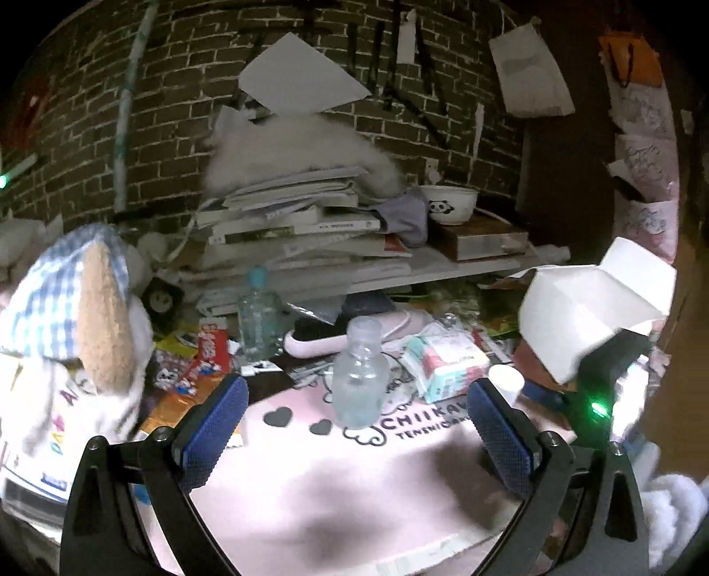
The teal cap at (257, 278) and the panda bowl at (450, 204) differ in depth, and the closer of them is the teal cap.
The pink mat at (354, 487) and the surface at (245, 80) differ in depth, and the closer of them is the pink mat at (354, 487).
The surface at (498, 319) and the surface at (546, 494) differ in depth, and the closer of them is the surface at (546, 494).
The surface at (423, 415) and the surface at (193, 140) differ in depth, and the closer of them is the surface at (423, 415).
The surface at (264, 477) and the surface at (328, 531) differ in depth, and the closer of them is the surface at (328, 531).
In the real scene, the pink mat at (354, 487) and the panda bowl at (450, 204) are separated by 41.5 centimetres, point to point.
